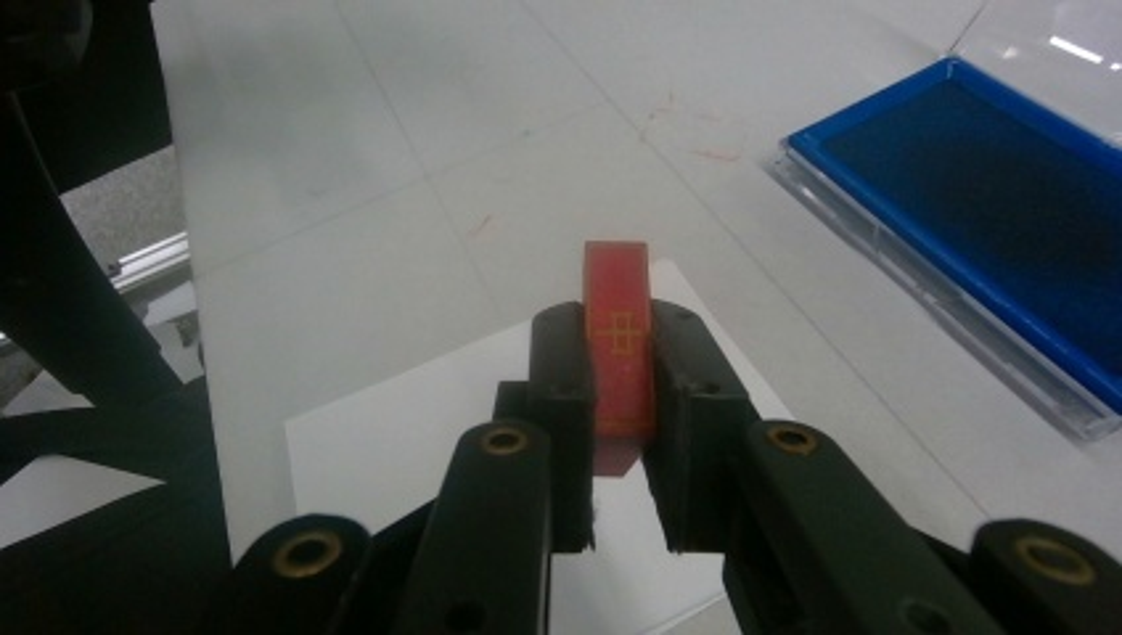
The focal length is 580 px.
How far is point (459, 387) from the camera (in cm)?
19.8
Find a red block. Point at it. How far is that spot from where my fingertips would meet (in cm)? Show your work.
Where the fingertips would meet: at (605, 350), depth ~ 11.2 cm
Red block: at (617, 339), depth ~ 9.4 cm
Forward = object depth - fingertip depth = 9.4 - 11.2 = -1.8 cm
Right of the fingertips ~ 0.1 cm
Down from the fingertips ~ -0.3 cm
Distance = sqrt(forward**2 + right**2 + down**2) = sqrt((-1.8)**2 + 0.1**2 + (-0.3)**2) = 1.8 cm
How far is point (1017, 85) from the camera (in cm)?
24.1
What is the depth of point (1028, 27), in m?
0.261
